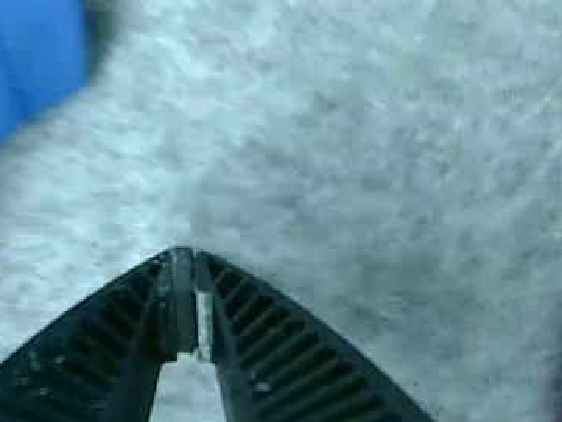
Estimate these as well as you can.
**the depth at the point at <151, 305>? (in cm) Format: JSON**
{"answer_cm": 11.4}

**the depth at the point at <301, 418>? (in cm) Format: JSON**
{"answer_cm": 9.2}

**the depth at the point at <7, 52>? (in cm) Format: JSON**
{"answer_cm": 12.7}

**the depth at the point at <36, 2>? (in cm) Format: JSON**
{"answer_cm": 12.4}

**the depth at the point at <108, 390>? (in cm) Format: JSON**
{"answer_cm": 9.4}

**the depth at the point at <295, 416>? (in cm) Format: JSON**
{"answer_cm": 9.2}

